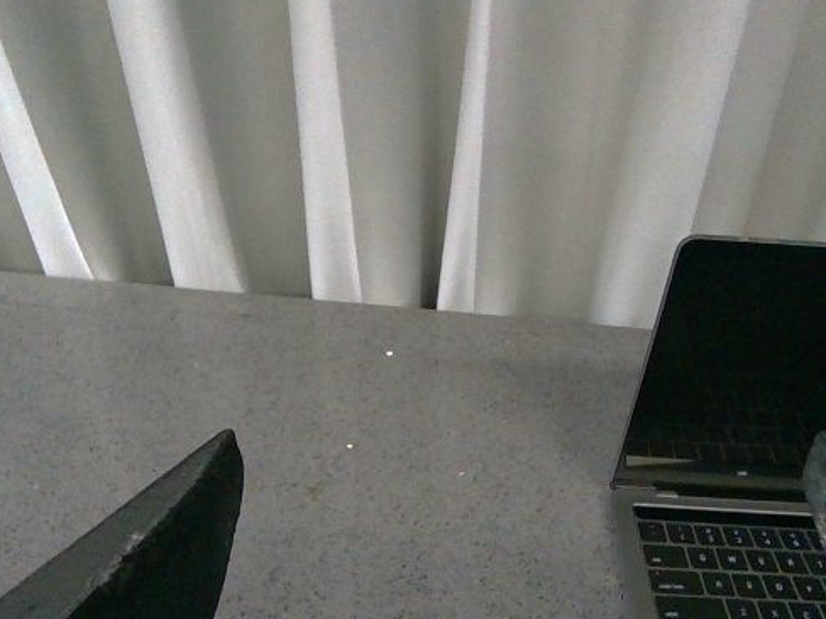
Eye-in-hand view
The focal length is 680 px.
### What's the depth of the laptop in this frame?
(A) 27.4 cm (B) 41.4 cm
B

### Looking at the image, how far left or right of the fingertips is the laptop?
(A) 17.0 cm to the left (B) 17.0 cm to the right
B

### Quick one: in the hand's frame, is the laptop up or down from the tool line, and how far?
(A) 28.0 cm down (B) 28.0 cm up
A

